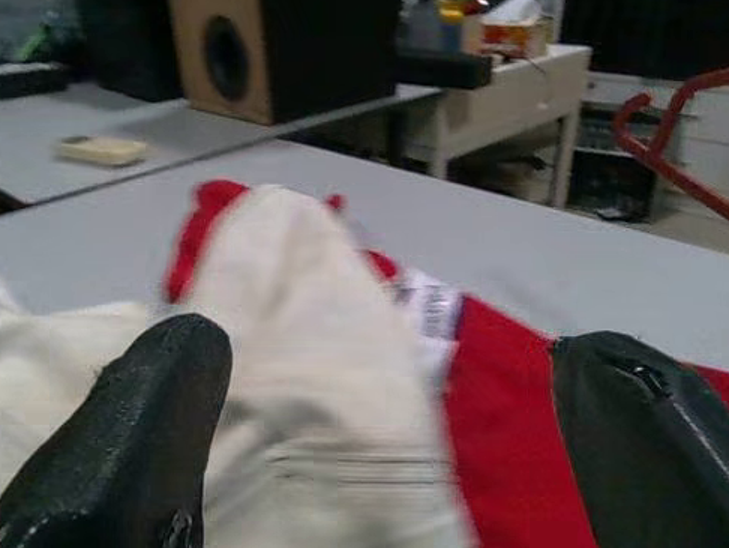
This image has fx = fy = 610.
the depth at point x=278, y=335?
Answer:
~24.1 cm
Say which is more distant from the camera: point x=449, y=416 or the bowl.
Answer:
I can't answer that: there isn't a bowl in the photo.
